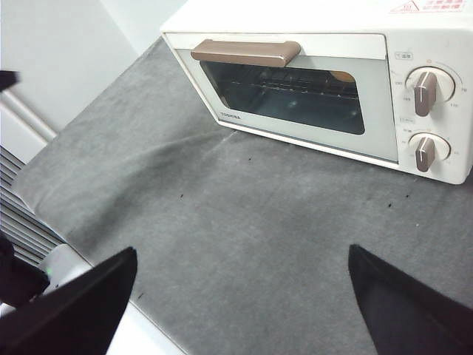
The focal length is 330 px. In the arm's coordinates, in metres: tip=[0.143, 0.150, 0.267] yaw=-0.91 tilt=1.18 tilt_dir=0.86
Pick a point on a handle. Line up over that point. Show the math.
Handle: at (253, 53)
Going straight down, the gripper lands: below the picture
Offset right in the picture ≈ -0.010 m
Offset up in the picture ≈ 0.249 m
Picture right, in the arm's axes = (cos(yaw), sin(yaw)) = (cos(-0.91), sin(-0.91)) = (0.614, -0.790)
Picture up, in the arm's axes = (-sin(yaw), cos(yaw)) = (0.790, 0.614)
Move = offset right * picture right + offset up * picture up = -0.010 * (0.614, -0.790) + 0.249 * (0.790, 0.614) = (0.191, 0.161) m
New position = tip + move = (0.143, 0.150) + (0.191, 0.161) = (0.334, 0.311) m
Distance to move = sqrt(0.191^2 + 0.161^2) = 0.250 m
Lined up before the move (within 0.02 m)? 0.250 >= 0.02, so no
